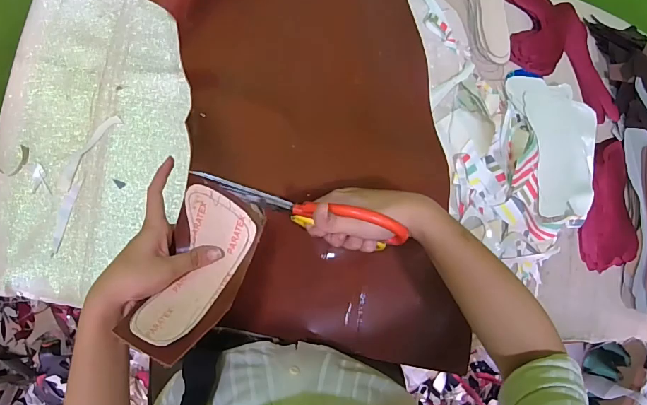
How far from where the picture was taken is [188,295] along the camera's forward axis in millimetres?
375

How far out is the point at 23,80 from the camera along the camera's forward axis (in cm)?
47.4

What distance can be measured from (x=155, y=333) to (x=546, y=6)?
771 millimetres

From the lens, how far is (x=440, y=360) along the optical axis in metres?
0.532

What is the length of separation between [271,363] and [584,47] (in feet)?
2.373

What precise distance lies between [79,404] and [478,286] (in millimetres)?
380

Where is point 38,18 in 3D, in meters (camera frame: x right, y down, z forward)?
(-0.396, -0.265, 0.484)

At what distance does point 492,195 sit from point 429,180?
11.4 cm

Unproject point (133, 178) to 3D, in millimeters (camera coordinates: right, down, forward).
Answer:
(-236, -29, 508)

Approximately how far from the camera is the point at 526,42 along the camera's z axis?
0.623m

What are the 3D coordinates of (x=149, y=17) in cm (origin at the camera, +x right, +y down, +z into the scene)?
(-23.4, -25.8, 53.1)

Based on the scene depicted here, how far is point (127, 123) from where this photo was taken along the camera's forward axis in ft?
1.683

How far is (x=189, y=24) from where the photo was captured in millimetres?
464

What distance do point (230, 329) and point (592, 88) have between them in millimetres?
701

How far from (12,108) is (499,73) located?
711mm

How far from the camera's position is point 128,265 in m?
0.358

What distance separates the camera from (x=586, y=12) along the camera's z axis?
67.0 centimetres

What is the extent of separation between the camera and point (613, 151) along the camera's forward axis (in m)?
0.627
